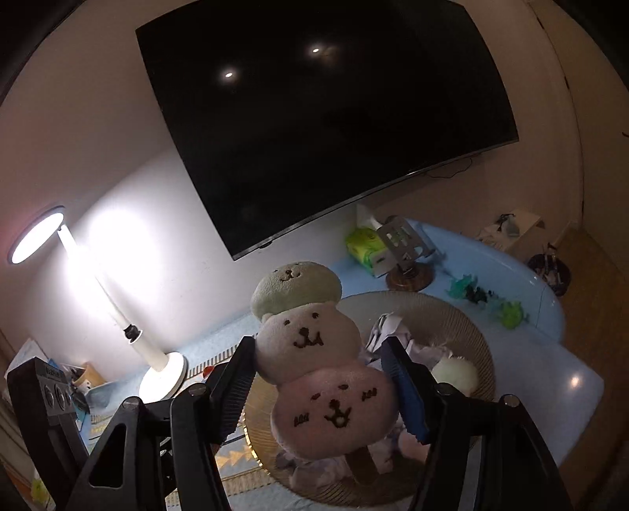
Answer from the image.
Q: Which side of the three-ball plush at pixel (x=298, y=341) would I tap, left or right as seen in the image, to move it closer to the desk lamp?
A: Right.
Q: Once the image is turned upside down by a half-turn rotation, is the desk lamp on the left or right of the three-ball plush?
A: Right.
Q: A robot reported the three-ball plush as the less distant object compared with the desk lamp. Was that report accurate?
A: Yes.
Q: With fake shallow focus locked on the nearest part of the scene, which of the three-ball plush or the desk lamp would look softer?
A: The desk lamp.
